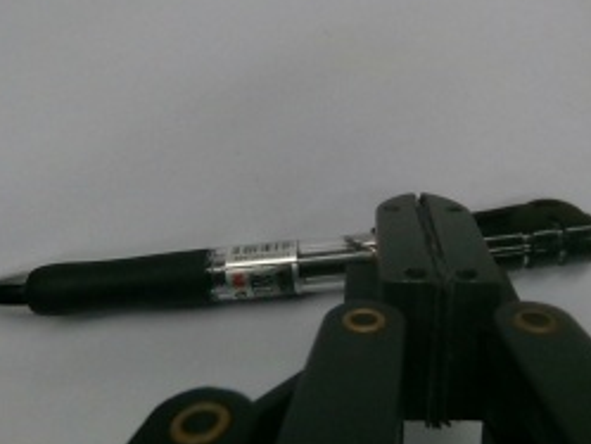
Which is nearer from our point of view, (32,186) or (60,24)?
(32,186)

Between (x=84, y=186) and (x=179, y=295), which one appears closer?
(x=179, y=295)

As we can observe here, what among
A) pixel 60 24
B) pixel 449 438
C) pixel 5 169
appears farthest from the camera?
pixel 60 24

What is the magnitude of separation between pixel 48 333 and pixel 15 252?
0.02 meters

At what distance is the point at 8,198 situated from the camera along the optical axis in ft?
0.46

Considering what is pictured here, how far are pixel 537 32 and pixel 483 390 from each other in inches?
4.51

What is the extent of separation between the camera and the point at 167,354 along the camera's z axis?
11.7cm

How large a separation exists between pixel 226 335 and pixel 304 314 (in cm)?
1.8

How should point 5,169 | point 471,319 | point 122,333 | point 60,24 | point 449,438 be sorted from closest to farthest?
point 471,319
point 449,438
point 122,333
point 5,169
point 60,24

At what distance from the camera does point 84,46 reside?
0.524 feet

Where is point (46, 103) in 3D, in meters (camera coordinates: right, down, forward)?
(-0.069, -0.033, 0.152)

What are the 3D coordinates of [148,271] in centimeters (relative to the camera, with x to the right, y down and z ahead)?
(-3.2, 1.1, 11.9)

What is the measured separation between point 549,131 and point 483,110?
0.02 metres

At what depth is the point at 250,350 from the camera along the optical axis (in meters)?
0.12

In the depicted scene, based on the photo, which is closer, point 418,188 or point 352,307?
point 352,307

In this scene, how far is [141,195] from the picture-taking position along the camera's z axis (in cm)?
13.5

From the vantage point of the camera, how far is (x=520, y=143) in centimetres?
12.7

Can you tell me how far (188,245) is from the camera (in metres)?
0.13

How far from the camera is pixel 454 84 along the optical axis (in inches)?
5.43

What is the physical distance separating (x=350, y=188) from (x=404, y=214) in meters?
0.04

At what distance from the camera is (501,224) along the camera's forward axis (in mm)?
95

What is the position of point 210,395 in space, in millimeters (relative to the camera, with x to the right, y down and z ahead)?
(-10, 21, 63)

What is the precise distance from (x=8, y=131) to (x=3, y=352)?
61 millimetres
